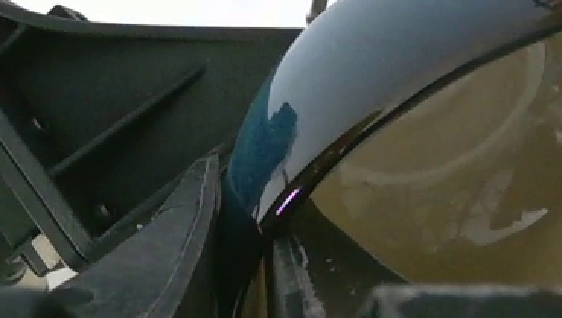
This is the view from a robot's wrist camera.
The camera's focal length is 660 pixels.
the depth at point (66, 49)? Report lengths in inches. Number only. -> 7.0
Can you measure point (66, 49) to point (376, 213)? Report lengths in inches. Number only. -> 3.7
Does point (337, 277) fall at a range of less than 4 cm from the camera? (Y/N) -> N.
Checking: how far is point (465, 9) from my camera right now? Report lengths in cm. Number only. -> 9.3
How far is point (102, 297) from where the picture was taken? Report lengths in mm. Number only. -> 74
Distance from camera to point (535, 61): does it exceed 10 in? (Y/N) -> N.
